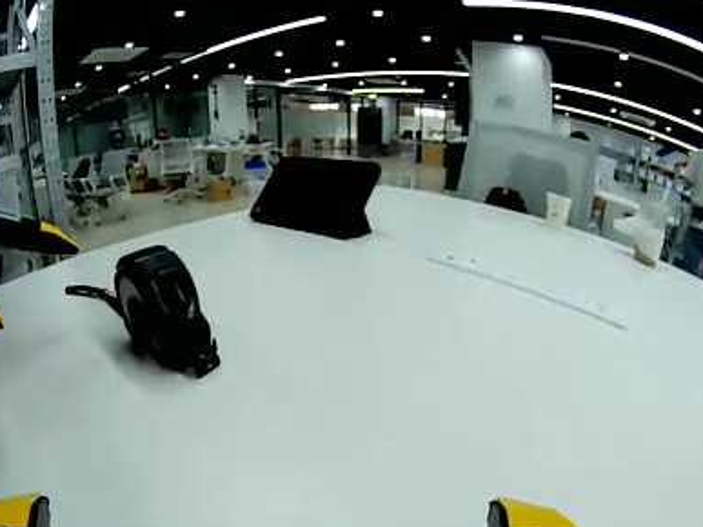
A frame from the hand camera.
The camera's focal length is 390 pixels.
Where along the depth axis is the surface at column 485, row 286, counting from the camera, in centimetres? 43.8 cm, roughly.
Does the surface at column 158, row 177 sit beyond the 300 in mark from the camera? No.
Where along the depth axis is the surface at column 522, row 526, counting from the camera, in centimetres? About 8.0 cm from the camera.
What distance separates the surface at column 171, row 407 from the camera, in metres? It's roughly 0.217 m from the lens.
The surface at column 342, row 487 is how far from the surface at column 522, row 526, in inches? Around 4.7 in, point to point.
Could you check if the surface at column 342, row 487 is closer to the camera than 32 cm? Yes.
